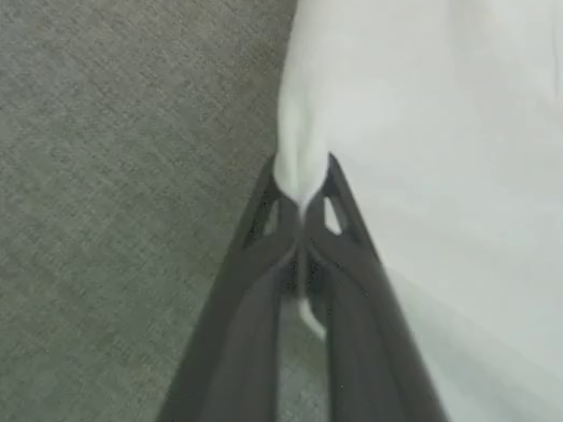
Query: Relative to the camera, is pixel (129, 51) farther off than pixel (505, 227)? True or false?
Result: False
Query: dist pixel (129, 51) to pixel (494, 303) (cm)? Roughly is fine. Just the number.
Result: 12
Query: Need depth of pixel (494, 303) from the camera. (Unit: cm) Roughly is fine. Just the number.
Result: 15
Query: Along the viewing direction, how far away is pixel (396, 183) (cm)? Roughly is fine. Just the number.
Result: 15
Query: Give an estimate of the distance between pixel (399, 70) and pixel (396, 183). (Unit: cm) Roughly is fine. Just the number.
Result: 3
